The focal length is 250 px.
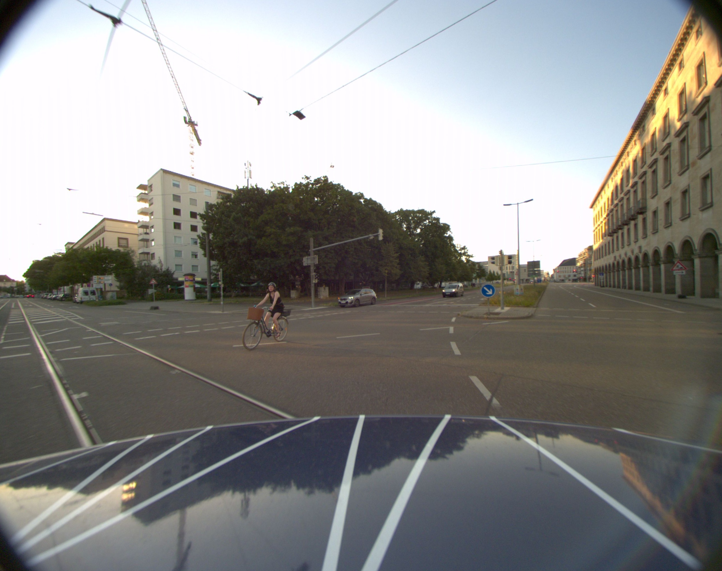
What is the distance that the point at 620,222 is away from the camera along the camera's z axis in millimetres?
39970

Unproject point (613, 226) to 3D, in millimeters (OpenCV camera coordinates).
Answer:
(41387, -10186, 41740)

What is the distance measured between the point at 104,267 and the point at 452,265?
68.4 meters

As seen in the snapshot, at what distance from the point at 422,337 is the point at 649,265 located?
3677 centimetres

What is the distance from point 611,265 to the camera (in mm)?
47820

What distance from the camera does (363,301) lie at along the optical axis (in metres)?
23.0

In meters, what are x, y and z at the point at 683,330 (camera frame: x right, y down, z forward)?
(11.11, 1.47, 8.77)

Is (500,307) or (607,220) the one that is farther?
(607,220)

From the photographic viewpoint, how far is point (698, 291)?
1926cm

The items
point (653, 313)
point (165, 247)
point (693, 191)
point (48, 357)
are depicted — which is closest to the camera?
point (48, 357)

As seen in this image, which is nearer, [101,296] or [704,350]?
[704,350]

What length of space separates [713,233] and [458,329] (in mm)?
22423

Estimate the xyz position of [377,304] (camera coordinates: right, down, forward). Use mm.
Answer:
(1425, 1601, 24719)

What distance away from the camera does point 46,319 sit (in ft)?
53.6

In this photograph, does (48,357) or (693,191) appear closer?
(48,357)

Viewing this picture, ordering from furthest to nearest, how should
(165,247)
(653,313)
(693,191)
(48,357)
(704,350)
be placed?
(165,247), (693,191), (653,313), (48,357), (704,350)

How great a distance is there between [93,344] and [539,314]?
18709mm

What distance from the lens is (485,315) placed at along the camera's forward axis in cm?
1220

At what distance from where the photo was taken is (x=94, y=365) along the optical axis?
590cm

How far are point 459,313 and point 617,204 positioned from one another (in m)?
46.7

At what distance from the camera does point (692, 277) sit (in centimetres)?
2161

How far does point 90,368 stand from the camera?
5668mm

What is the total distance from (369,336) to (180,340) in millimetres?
6532
